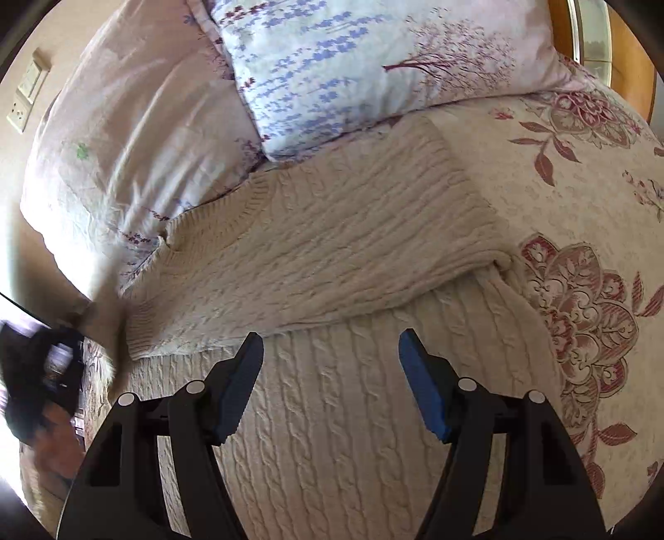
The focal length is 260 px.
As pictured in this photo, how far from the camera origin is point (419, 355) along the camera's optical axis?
89mm

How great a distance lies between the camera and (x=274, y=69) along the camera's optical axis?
185 millimetres

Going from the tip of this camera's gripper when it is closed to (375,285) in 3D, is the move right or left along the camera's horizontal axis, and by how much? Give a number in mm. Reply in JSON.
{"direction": "right", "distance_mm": 25}

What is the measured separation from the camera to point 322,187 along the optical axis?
0.728ft

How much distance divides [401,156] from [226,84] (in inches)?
8.41

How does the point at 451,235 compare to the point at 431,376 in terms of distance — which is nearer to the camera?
the point at 431,376

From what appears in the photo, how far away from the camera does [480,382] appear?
0.362 feet

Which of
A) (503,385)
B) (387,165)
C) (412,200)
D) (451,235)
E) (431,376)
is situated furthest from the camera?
(387,165)

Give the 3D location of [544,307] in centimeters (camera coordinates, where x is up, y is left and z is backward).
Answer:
(-2.2, -12.3, -11.0)

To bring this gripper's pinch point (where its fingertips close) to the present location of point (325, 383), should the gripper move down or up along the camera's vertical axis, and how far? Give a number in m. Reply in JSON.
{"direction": "down", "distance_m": 0.032}

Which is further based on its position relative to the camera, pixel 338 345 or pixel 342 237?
pixel 342 237

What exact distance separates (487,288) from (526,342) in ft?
0.129

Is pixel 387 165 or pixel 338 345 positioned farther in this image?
pixel 387 165

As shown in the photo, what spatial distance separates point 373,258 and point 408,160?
0.264ft

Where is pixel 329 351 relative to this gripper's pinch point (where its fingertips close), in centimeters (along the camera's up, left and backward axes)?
(-1.3, 0.2, -2.4)

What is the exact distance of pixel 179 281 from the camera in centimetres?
26.0

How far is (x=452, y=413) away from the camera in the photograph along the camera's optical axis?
6.4 centimetres

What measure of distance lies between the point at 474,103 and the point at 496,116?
0.110 ft

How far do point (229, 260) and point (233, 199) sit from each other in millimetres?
91

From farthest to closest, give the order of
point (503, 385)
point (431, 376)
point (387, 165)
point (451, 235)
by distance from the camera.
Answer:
point (387, 165) → point (451, 235) → point (503, 385) → point (431, 376)

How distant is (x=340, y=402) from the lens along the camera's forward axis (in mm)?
135

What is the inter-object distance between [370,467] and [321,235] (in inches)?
6.38

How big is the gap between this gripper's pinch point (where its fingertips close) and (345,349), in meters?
0.024

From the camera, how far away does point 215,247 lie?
10.08 inches

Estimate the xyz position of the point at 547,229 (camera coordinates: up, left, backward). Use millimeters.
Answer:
(27, -145, -125)

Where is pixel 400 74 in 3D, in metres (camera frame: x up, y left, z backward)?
(0.175, -0.062, -0.176)

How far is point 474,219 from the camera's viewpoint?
5.10 inches
